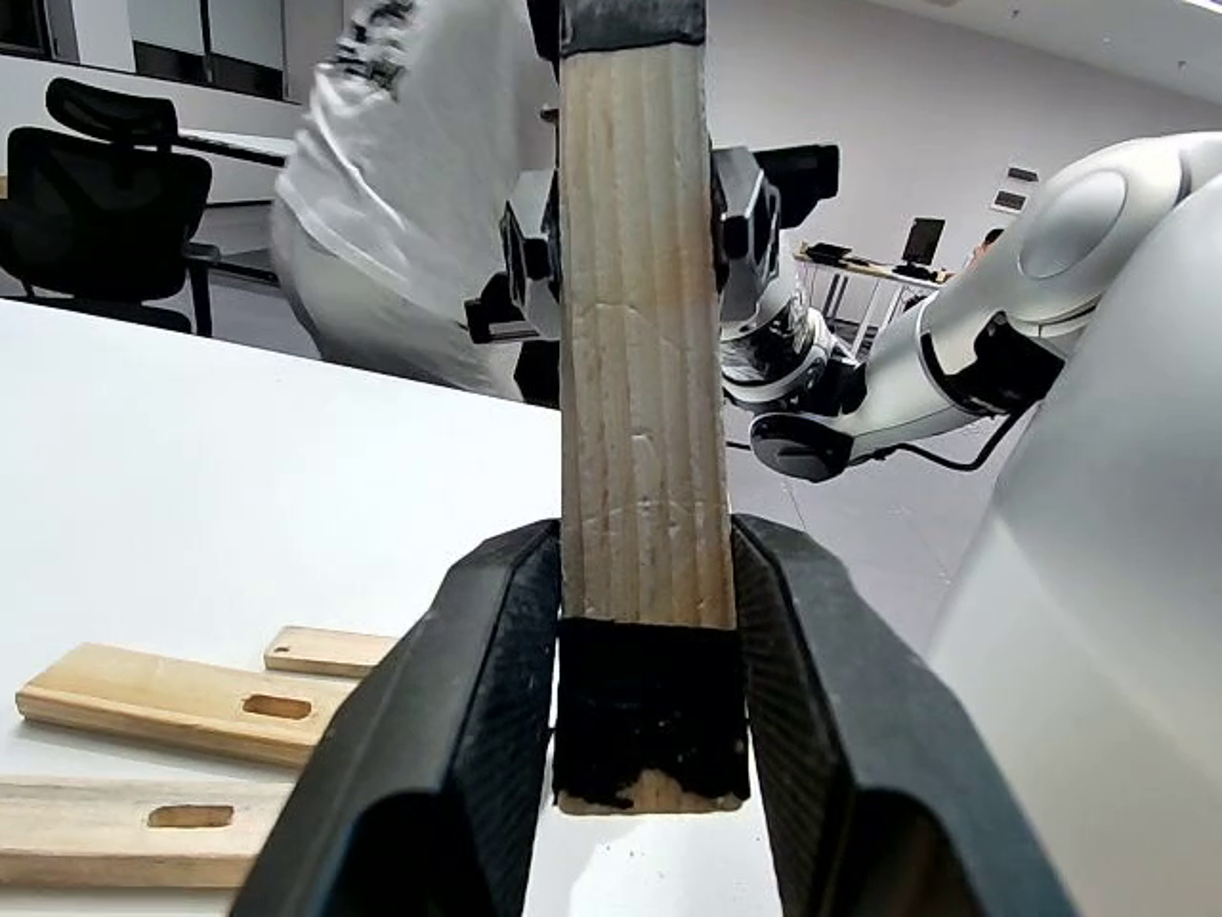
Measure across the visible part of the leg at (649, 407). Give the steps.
Real size ≈ 2.7 cm
Endpoints: (562, 407), (720, 407)
Size in the image = 720 - 562 = 158 px
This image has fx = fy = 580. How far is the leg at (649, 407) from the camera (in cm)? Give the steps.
Distance = focal length * real size / size in the image = 580 * 2.7 / 158 = 9.9 cm
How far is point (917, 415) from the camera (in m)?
0.37
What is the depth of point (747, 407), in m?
0.41
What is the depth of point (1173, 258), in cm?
21.5
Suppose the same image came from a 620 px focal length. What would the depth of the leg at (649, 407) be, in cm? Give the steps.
Distance = focal length * real size / size in the image = 620 * 2.7 / 158 = 10.6 cm
